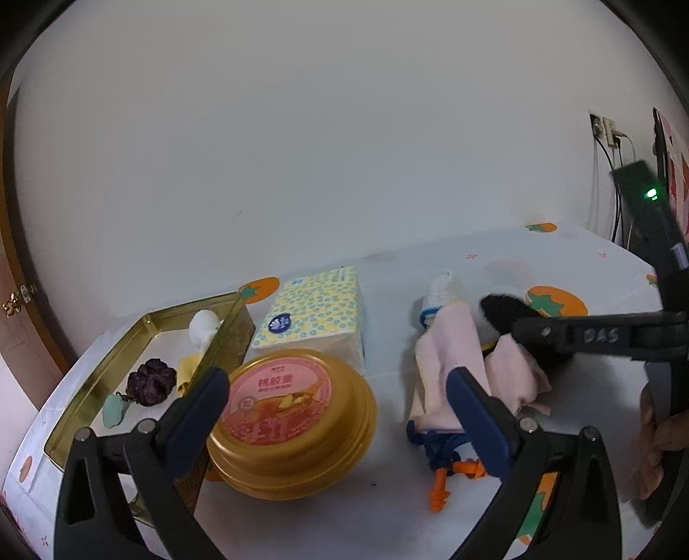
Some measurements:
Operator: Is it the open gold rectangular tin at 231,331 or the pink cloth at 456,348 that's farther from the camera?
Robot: the open gold rectangular tin
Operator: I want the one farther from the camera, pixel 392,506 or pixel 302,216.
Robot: pixel 302,216
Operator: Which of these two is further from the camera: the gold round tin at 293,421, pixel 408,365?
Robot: pixel 408,365
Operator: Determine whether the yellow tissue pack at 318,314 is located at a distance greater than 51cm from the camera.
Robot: no
